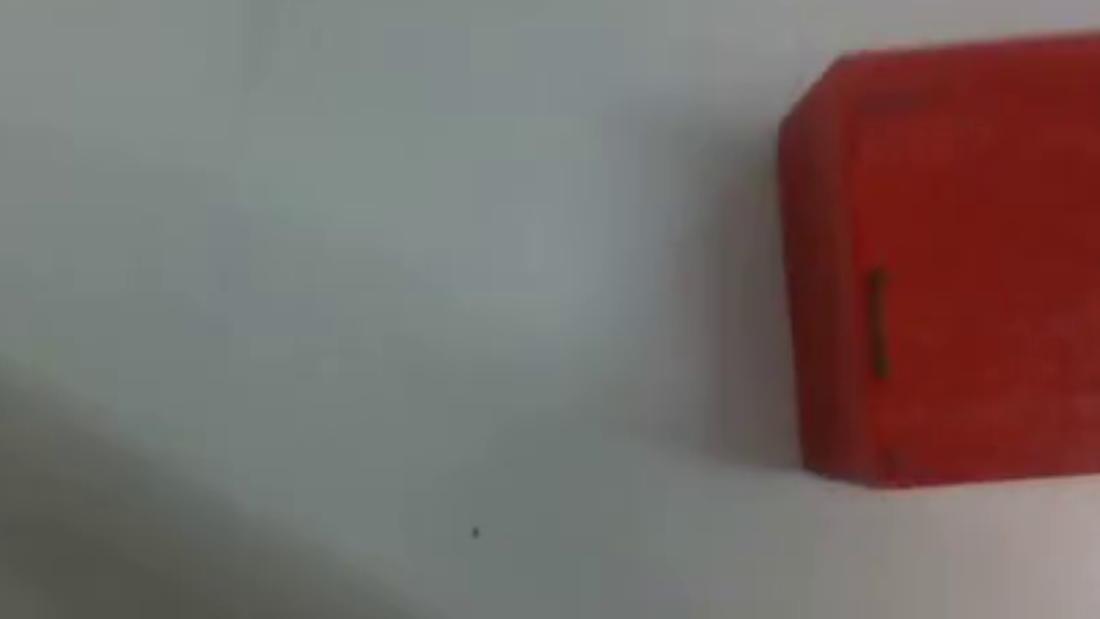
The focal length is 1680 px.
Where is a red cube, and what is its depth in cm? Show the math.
Location: (1005, 262)
Opposite edges: (992, 41), (1024, 478)
Apparent span = √((1024 - 992)² + (478 - 41)²) = 438 px
True span ≈ 4.7 cm
Distance = focal length · true span / apparent span = 1680 · 4.7 / 438 = 18.0 cm
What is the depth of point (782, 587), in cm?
23.2
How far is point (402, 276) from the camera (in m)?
0.24
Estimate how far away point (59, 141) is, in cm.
24.2
